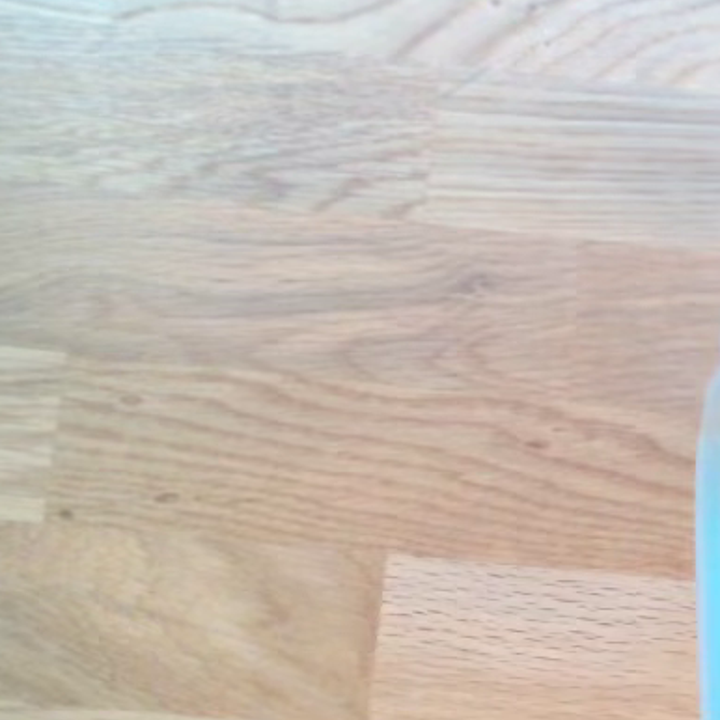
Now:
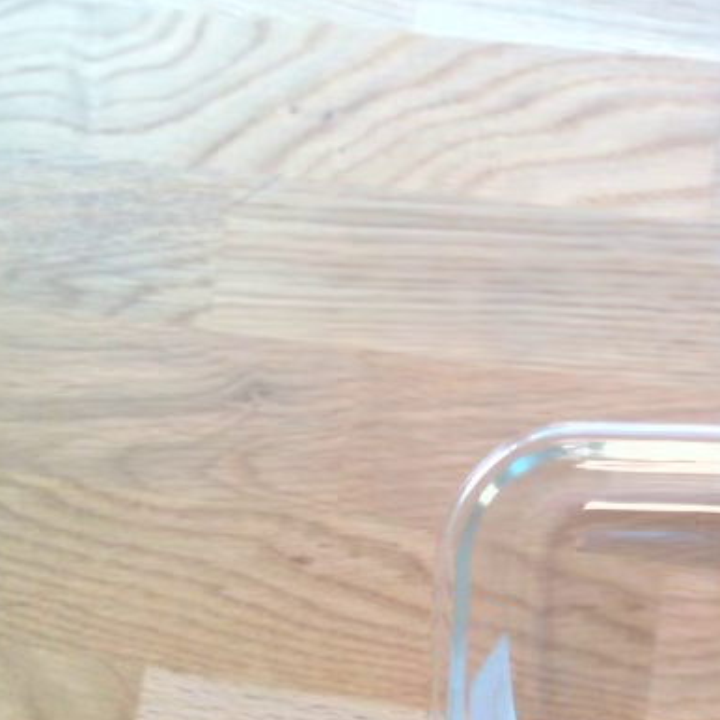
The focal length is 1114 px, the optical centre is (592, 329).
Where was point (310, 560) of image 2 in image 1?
[546, 444]
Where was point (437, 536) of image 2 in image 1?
[673, 417]
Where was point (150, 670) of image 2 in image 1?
[392, 557]
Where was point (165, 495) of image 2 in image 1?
[393, 386]
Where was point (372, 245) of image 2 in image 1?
[584, 137]
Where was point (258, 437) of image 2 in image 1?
[484, 327]
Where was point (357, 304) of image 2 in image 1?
[573, 196]
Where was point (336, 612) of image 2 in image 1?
[576, 493]
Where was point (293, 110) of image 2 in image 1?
[495, 2]
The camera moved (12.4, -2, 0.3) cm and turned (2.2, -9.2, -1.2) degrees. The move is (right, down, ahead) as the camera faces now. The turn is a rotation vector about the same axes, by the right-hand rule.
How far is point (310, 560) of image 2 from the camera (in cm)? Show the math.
Match in image 1: (546, 444)
Lens distortion: small
Corrected for the turn = (546, 444) rotated by (-2.2, 9.2, 1.2) degrees = (723, 489)
Shift in x = 723 - 310 = 413 px
Pixels from centre = 723 - 592 = 131 px
Depth = (focal length · move right - pixels from centre · move ahead) / shift = (1114 · 12.4 - 131 · 0.3) / 413 = (13813.6 - 39.3) / 413 = 13774.3 / 413 = 33.4 cm
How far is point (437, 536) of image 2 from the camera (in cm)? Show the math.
Match in image 1: (673, 417)
Lens distortion: small
Corrected for the turn = (673, 417) rotated by (-2.2, 9.2, 1.2) degrees = (855, 467)
Shift in x = 855 - 437 = 418 px
Pixels from centre = 855 - 592 = 263 px
Depth = (focal length · move right - pixels from centre · move ahead) / shift = (1114 · 12.4 - 263 · 0.3) / 418 = (13813.6 - 78.9) / 418 = 13734.7 / 418 = 32.9 cm
